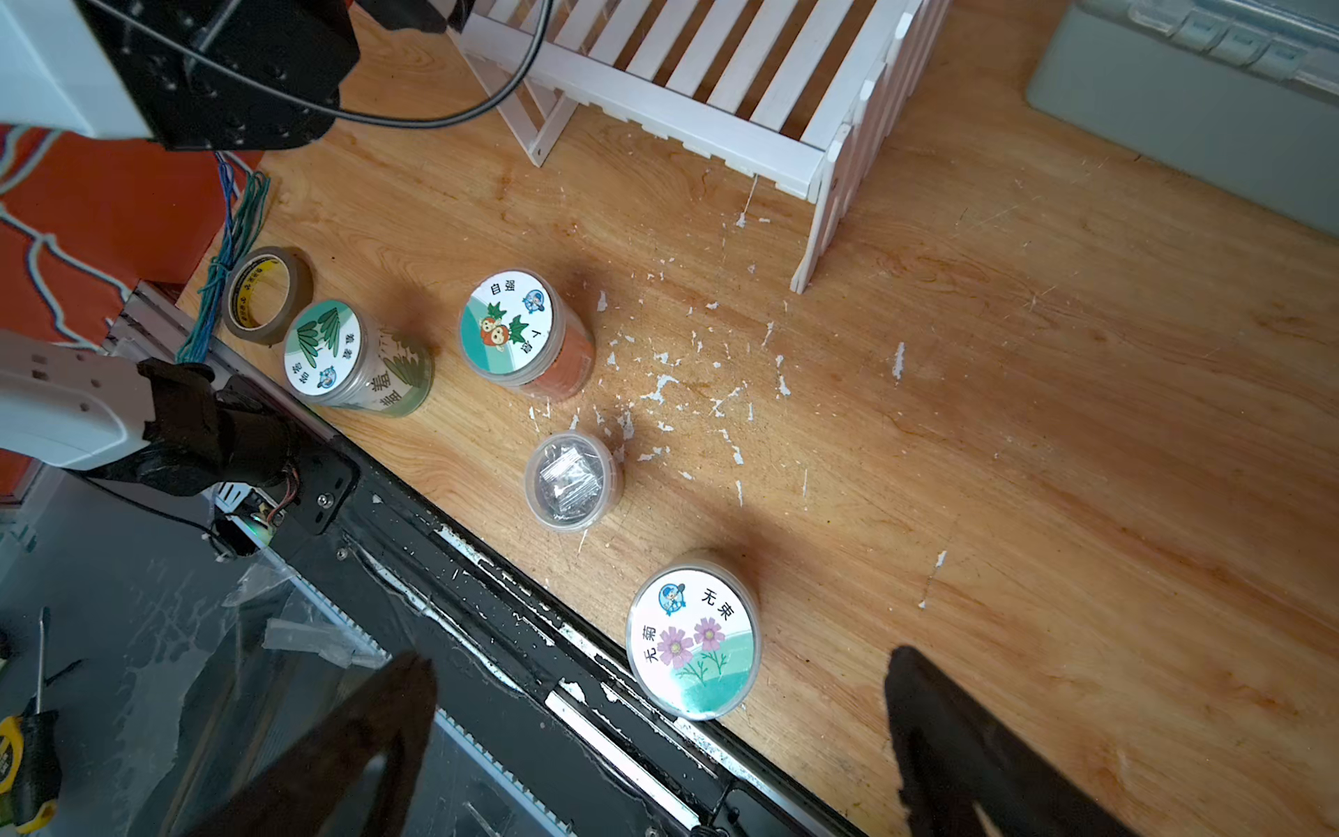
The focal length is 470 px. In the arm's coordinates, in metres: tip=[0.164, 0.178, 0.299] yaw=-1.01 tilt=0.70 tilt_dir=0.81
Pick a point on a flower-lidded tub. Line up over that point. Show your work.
Flower-lidded tub: at (692, 640)
Going straight down, the gripper lands at: (726, 568)
Gap right in the image: about -0.020 m
Gap up in the image: about -0.038 m
Image right, in the arm's axes = (cos(yaw), sin(yaw)) = (cos(-1.01), sin(-1.01)) = (0.532, -0.847)
Image up, in the arm's axes = (-sin(yaw), cos(yaw)) = (0.847, 0.532)
Move = gap right * image right + gap up * image up = -0.020 * (0.532, -0.847) + (-0.038) * (0.847, 0.532) = (-0.043, -0.003) m
New position = tip + move = (0.164, 0.178) + (-0.043, -0.003) = (0.121, 0.175) m
Distance to move = sqrt((-0.043)^2 + (-0.003)^2) = 0.043 m
Lined up already (within 0.02 m)? 0.043 >= 0.02, so no
